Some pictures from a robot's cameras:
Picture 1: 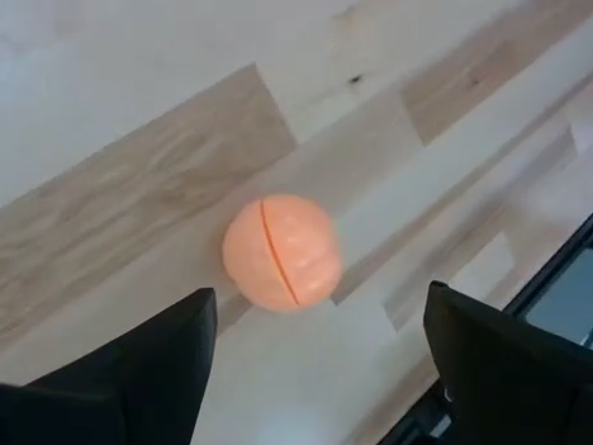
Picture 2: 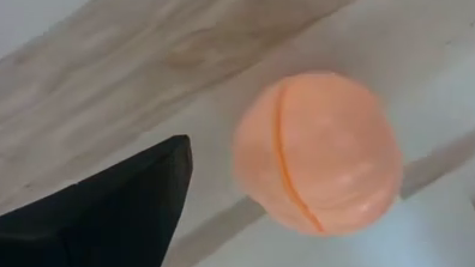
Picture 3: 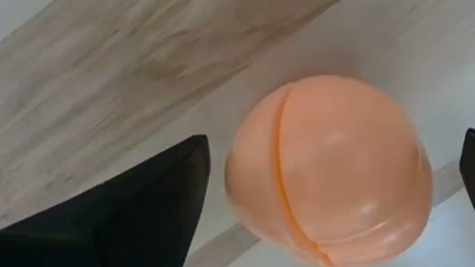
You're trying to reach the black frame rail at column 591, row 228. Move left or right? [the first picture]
right
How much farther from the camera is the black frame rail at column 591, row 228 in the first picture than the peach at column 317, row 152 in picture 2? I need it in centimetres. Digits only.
23.2
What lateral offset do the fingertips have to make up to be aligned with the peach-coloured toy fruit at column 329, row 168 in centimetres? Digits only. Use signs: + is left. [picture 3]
0.3
